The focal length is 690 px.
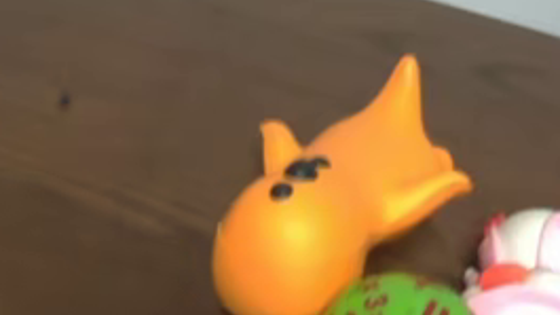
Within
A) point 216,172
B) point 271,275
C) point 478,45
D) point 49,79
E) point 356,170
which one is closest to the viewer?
point 271,275

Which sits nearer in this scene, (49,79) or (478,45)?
(49,79)

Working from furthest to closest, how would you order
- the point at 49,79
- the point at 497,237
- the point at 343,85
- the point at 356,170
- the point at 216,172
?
the point at 343,85, the point at 49,79, the point at 216,172, the point at 497,237, the point at 356,170

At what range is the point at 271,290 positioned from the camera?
25.5cm

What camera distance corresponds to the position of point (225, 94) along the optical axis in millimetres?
426

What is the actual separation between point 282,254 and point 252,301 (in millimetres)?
23

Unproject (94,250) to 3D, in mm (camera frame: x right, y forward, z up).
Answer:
(-82, 312, -41)

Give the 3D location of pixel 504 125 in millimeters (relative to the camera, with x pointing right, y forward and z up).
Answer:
(150, 451, 21)

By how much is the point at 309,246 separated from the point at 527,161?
0.745 feet

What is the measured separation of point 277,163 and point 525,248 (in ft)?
0.373

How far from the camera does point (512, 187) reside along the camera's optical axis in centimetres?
40.0

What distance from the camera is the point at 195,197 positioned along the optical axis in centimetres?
35.0

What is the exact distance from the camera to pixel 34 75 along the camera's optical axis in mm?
408

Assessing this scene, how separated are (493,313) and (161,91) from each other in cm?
24.1

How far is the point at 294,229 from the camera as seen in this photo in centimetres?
25.2

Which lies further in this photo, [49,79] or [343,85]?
[343,85]

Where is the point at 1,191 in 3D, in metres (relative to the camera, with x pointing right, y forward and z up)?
(-0.131, 0.332, -0.016)

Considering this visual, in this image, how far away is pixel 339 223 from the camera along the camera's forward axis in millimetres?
260

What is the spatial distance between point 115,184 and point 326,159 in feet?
0.399

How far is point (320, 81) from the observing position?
0.455 m

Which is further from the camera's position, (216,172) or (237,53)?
(237,53)

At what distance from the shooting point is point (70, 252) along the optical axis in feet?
1.016

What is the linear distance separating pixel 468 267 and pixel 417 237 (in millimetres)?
30
